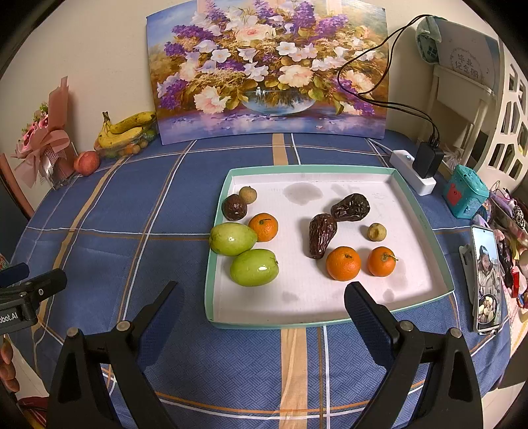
how far and which way, in camera directions (left/right, up/down, forward/back), is the dark wrinkled fruit located at (x=323, y=225) from the tray located at (x=303, y=295)? A rough figure will do.
right: 3 cm, up: 8 cm, forward: 2 cm
Looking through the camera, how would the tray located at (x=303, y=295) have to move, left/right, up/down and forward/back, to end up at the pale knobbly fruit located at (x=376, y=233)? A rough figure will do.
right: 10 cm, up: 7 cm, forward: 2 cm
